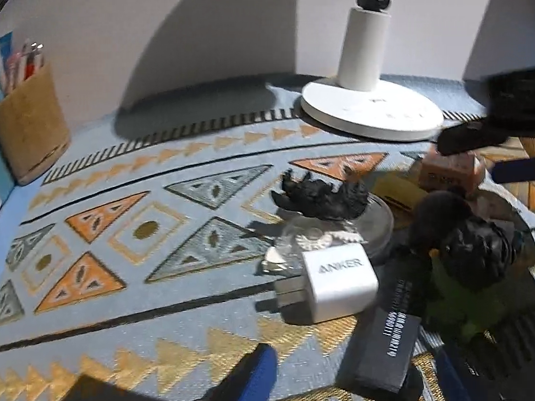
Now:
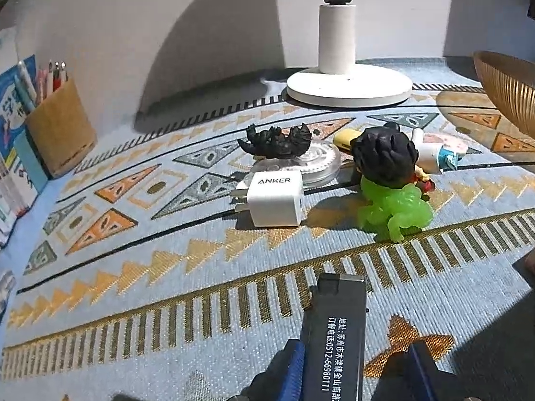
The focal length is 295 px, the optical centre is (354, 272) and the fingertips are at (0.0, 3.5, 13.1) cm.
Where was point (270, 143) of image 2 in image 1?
[315, 200]
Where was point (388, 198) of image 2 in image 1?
[467, 298]
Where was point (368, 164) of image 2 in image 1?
[465, 269]
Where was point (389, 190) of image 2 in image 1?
[469, 290]
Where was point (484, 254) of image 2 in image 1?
out of view
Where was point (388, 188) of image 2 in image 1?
[470, 288]
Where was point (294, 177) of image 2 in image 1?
[362, 258]
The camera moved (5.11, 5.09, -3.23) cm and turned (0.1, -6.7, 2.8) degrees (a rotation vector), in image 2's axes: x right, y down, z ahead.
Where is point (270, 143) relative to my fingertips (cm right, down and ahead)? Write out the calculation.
In image 1: (315, 200)
Lens distortion: too large to triangulate
Estimated depth ≈ 17.7 cm
Right of the camera ≈ -5.5 cm
Down from the camera ≈ -8.6 cm
Offset = (right, down, depth) - fingertips = (-5.5, -8.6, 17.7) - (0.0, 3.5, 13.1) = (-5.5, -12.1, 4.6) cm
Between the fingers? no
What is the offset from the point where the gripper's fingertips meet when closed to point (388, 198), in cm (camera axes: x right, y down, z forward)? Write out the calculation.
In image 1: (467, 298)
Lens distortion: small
Without the rotation = (467, 298) rotated by (-0.1, 6.7, -2.8) degrees = (510, 293)
Parallax in x = 510 - 388 = 122 px
Pixels from centre = 510 - 354 = 156 px
Depth = (focal length × move right - pixels from centre × move ahead) / parallax = (295 × 5.11 - 156 × (-3.23)) / 122 = (1507.45 - (-503.88)) / 122 = 2011.33 / 122 = 16.5 cm
Right of the camera ≈ 2.0 cm
Down from the camera ≈ -4.3 cm
Offset = (right, down, depth) - fingertips = (2.0, -4.3, 16.5) - (0.0, 3.5, 13.1) = (2.0, -7.8, 3.4) cm
Between the fingers? no
